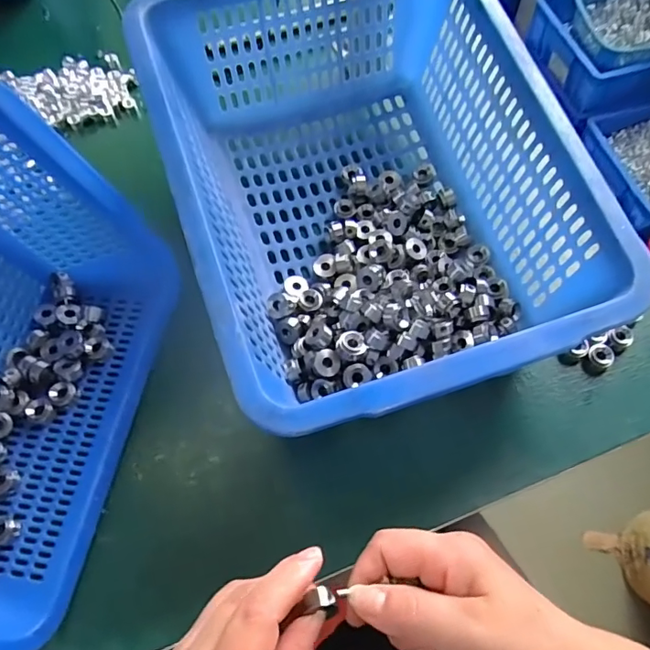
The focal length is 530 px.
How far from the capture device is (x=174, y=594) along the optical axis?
1.109ft

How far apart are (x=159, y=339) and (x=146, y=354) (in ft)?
0.05

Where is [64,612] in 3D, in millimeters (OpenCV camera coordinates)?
(-171, 190, 335)

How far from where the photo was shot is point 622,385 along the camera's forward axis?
1.307 ft

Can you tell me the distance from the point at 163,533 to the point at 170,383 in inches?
4.45

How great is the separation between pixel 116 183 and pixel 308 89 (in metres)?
0.22

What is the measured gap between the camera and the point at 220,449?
386mm

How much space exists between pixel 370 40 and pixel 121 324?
32.9cm

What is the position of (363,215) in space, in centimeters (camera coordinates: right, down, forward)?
(3.5, -9.4, 47.7)

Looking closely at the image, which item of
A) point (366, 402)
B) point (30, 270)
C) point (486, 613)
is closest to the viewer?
point (486, 613)

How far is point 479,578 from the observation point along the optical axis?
23.8 centimetres

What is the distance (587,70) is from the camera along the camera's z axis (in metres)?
1.34

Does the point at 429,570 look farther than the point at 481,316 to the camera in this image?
No

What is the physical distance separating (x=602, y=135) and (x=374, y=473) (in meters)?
1.36

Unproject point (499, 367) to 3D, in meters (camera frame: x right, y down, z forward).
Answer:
(0.102, 0.026, 0.302)

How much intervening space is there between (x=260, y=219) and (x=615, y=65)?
1.29m

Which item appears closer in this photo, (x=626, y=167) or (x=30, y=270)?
(x=30, y=270)

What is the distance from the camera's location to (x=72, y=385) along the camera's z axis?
404mm

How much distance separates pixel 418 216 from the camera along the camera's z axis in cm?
46.7

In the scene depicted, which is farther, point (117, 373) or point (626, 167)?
point (626, 167)

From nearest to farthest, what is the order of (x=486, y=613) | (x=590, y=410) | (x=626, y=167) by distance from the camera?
(x=486, y=613) < (x=590, y=410) < (x=626, y=167)

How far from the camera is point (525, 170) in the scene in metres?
0.41

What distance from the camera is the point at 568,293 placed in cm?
38.2
